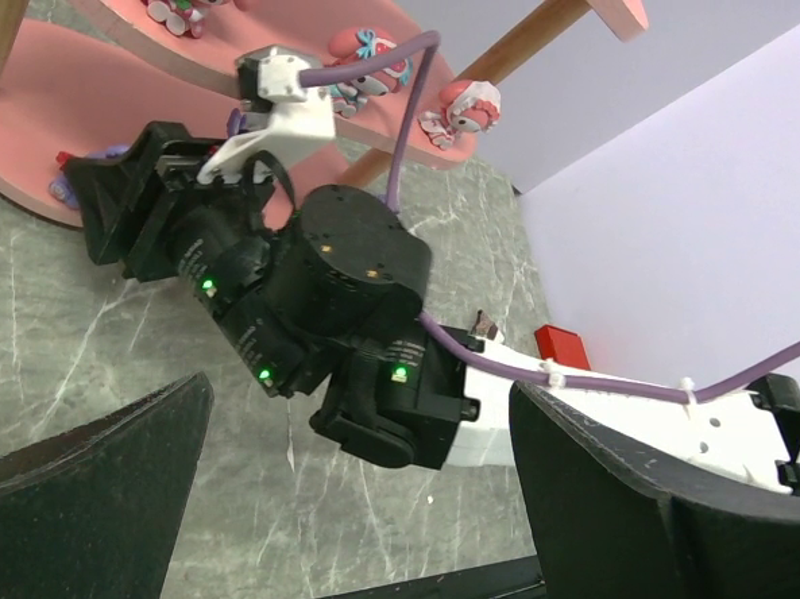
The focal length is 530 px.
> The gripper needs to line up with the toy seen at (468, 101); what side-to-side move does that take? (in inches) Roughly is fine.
right: 3 inches
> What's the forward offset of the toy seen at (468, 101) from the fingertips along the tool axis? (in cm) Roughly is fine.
31 centimeters
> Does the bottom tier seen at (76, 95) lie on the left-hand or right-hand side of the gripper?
left
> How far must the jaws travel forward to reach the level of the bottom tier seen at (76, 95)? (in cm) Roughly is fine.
32 centimeters
